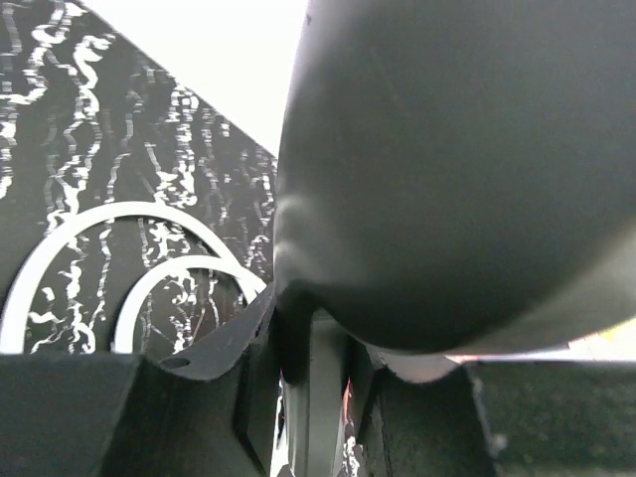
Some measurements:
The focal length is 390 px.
Is the handle at [321, 398] at less than 4 cm from the camera? Return a boolean. -> False
Check whether the surface at [299, 412] lies at a greater depth than the surface at [188, 322]. Return a boolean. -> False
depth check: the surface at [214, 213] beyond the surface at [210, 312]? Return a boolean. -> True
Estimate depth: the surface at [72, 100]. -> 40.3 cm
I'm wondering how far the surface at [171, 319] is from the handle at [321, 398]. -> 34.3 cm
For my depth test, please say which of the surface at [171, 319] and the surface at [154, 140] is the farther object. -> The surface at [154, 140]
What distance separates the surface at [154, 140] from the surface at [214, 213]? -> 11.7 cm
